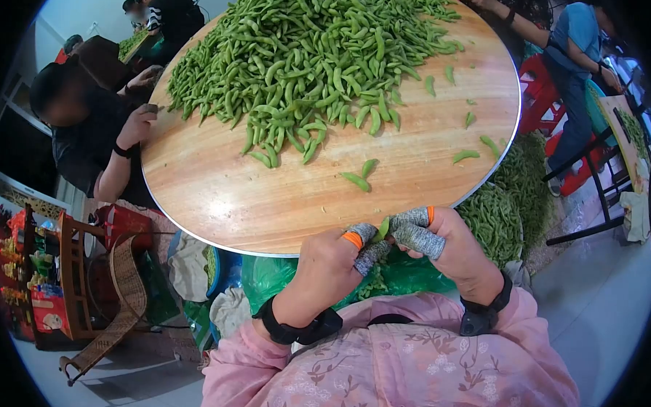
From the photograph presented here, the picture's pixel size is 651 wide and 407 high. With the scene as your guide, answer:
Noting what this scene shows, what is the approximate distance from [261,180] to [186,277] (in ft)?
3.34

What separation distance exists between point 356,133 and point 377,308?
0.29m

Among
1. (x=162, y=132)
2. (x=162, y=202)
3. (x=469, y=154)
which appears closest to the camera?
(x=469, y=154)

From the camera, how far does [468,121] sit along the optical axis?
0.32 metres

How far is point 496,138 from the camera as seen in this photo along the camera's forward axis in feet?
0.98

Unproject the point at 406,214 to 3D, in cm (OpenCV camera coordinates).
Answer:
(8.5, 1.2, 22.5)

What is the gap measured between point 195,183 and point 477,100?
583 millimetres

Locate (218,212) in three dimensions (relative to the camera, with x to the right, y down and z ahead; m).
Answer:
(-0.190, 0.016, 0.368)

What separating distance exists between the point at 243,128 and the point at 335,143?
7.63 inches

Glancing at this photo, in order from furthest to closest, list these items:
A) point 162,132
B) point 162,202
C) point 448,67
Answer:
1. point 162,132
2. point 162,202
3. point 448,67

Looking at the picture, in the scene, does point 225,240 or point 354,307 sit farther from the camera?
point 354,307

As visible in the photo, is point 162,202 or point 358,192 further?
point 162,202

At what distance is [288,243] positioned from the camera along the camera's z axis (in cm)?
33.2

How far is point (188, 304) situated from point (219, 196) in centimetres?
99.2

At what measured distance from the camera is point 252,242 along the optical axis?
13.50 inches

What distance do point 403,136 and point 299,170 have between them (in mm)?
179

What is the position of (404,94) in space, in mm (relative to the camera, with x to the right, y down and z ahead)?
(145, -199, 357)

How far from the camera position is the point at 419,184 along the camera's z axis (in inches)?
12.28

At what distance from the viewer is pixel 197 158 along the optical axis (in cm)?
41.5

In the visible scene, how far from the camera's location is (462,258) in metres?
0.18

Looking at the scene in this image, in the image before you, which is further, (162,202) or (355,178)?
(162,202)

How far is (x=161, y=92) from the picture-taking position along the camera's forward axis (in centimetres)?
55.5

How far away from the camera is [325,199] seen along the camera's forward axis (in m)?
0.34
